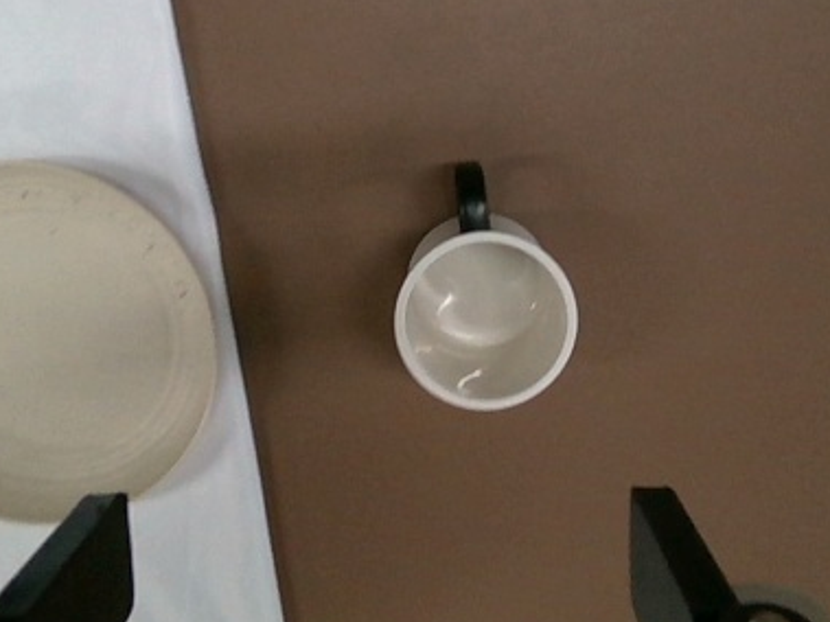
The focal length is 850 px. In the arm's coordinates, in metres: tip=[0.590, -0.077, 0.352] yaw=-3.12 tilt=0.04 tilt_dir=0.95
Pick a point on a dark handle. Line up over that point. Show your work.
Dark handle: at (471, 209)
Going straight down, the gripper lands at: (425, 208)
Gap right in the picture ≈ 0.027 m
Gap up in the picture ≈ 0.007 m
Picture right, in the arm's axes = (cos(yaw), sin(yaw)) = (cos(-3.12), sin(-3.12)) = (-1.000, -0.022)
Picture up, in the arm's axes = (-sin(yaw), cos(yaw)) = (0.022, -1.000)
Move = gap right × picture right + gap up × picture up = 0.027 × (-1.000, -0.022) + 0.007 × (0.022, -1.000) = (-0.027, -0.008) m
Target = tip + move = (0.590, -0.077) + (-0.027, -0.008) = (0.563, -0.085) m
Distance to move = √((-0.027)² + (-0.008)²) = 0.028 m
Lined up before the move (within 0.02 m)? 0.028 ≥ 0.02, so no
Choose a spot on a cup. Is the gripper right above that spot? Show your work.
Cup: at (487, 307)
Going straight down, the gripper lands at: (425, 208)
Gap right in the picture ≈ 0.038 m
Gap up in the picture ≈ -0.062 m
Picture right, in the arm's axes = (cos(yaw), sin(yaw)) = (cos(-3.12), sin(-3.12)) = (-1.000, -0.022)
Picture up, in the arm's axes = (-sin(yaw), cos(yaw)) = (0.022, -1.000)
Move = gap right × picture right + gap up × picture up = 0.038 × (-1.000, -0.022) + (-0.062) × (0.022, -1.000) = (-0.039, 0.061) m
Target = tip + move = (0.590, -0.077) + (-0.039, 0.061) = (0.551, -0.016) m
Distance to move = √((-0.039)² + 0.061²) = 0.072 m
Lined up (within 0.02 m)? 0.072 ≥ 0.02, so no
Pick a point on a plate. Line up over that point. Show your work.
Plate: at (29, 347)
Going straight down, the gripper lands at: (425, 208)
Gap right in the picture ≈ -0.246 m
Gap up in the picture ≈ -0.083 m
Picture right, in the arm's axes = (cos(yaw), sin(yaw)) = (cos(-3.12), sin(-3.12)) = (-1.000, -0.022)
Picture up, in the arm's axes = (-sin(yaw), cos(yaw)) = (0.022, -1.000)
Move = gap right × picture right + gap up × picture up = -0.246 × (-1.000, -0.022) + (-0.083) × (0.022, -1.000) = (0.244, 0.088) m
Target = tip + move = (0.590, -0.077) + (0.244, 0.088) = (0.834, 0.011) m
Distance to move = √(0.244² + 0.088²) = 0.259 m
Lined up before the move (within 0.02 m)? 0.259 ≥ 0.02, so no
